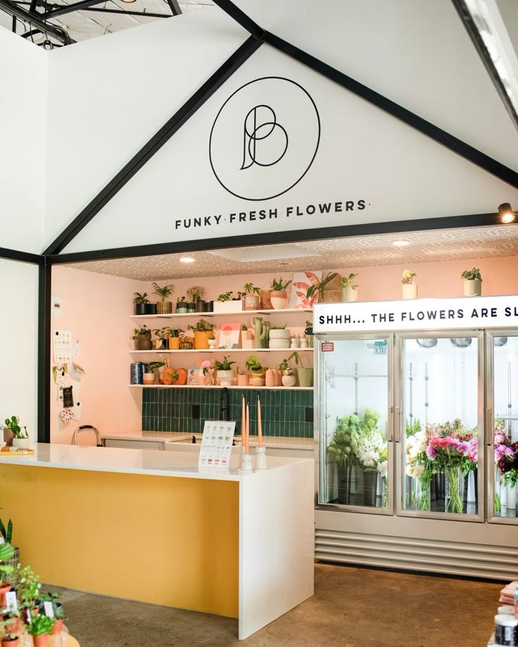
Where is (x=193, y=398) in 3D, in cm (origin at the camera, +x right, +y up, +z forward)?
(-78, -89, 836)

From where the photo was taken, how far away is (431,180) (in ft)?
17.7

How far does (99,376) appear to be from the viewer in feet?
25.8

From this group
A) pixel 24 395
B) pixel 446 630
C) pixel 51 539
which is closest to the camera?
pixel 446 630

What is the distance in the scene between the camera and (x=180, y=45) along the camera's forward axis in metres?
6.59

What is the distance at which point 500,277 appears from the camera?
663 centimetres

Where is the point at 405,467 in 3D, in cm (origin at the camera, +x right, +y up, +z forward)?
(127, -125, 612)

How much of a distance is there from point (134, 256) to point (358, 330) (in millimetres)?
2258

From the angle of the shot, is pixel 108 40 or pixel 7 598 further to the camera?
pixel 108 40

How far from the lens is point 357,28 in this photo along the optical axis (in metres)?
5.69

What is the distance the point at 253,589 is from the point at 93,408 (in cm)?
375

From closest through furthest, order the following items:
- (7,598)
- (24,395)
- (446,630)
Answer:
(7,598), (446,630), (24,395)

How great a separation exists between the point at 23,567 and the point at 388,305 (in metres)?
3.76

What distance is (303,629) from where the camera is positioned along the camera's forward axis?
4637 mm

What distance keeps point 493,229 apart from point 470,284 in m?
0.91

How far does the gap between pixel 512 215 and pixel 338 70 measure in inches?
74.1

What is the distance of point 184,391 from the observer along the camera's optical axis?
842 centimetres

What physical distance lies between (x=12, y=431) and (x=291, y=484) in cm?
264

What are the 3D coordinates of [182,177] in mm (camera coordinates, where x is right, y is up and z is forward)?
(-706, 1347, 6520)

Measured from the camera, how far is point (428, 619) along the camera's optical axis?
4812 millimetres

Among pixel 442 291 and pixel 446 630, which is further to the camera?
pixel 442 291

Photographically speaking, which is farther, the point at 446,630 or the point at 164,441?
the point at 164,441

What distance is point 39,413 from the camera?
277 inches
